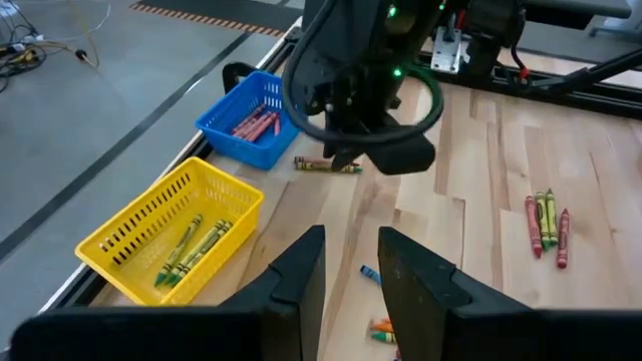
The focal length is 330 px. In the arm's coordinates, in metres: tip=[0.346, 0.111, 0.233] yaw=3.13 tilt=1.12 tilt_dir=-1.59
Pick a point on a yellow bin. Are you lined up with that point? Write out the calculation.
Yellow bin: at (162, 236)
Going straight down, the gripper lands: below the picture
Offset right in the picture ≈ -0.193 m
Offset up in the picture ≈ 0.151 m
Picture right, in the arm's axes = (cos(yaw), sin(yaw)) = (cos(3.13), sin(3.13)) = (-1.000, 0.012)
Picture up, in the arm's axes = (-sin(yaw), cos(yaw)) = (-0.012, -1.000)
Move = offset right · picture right + offset up · picture up = -0.193 · (-1.000, 0.012) + 0.151 · (-0.012, -1.000) = (0.191, -0.153) m
Target = tip + move = (0.346, 0.111) + (0.191, -0.153) = (0.537, -0.042) m
Length of the move = √(0.191² + (-0.153)²) = 0.245 m
Lined up (within 0.02 m)? 0.245 ≥ 0.02, so no
